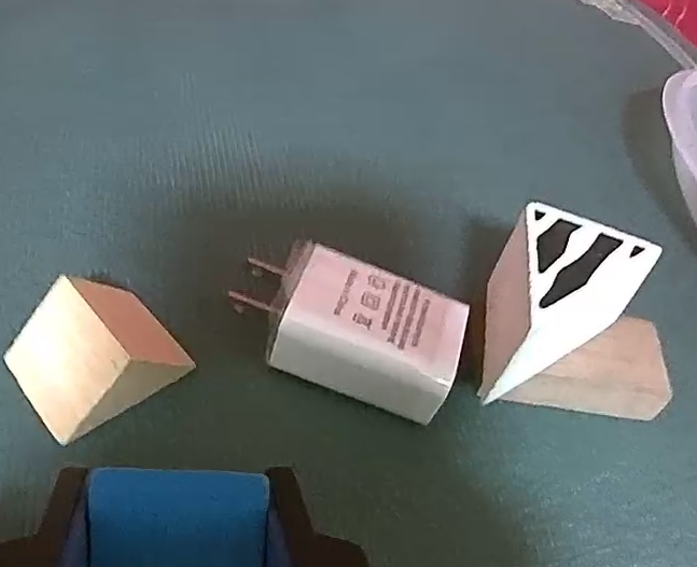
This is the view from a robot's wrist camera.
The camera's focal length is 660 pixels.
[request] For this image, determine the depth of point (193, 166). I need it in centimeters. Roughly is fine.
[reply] Roughly 21 centimeters
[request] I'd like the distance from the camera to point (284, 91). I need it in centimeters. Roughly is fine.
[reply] Roughly 26 centimeters
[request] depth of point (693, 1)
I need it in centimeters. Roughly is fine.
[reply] Roughly 58 centimeters
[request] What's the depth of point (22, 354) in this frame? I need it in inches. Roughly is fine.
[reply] Roughly 6 inches
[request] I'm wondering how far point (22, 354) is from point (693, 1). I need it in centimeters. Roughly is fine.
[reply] Roughly 69 centimeters
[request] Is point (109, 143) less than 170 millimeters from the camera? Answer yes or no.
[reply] No
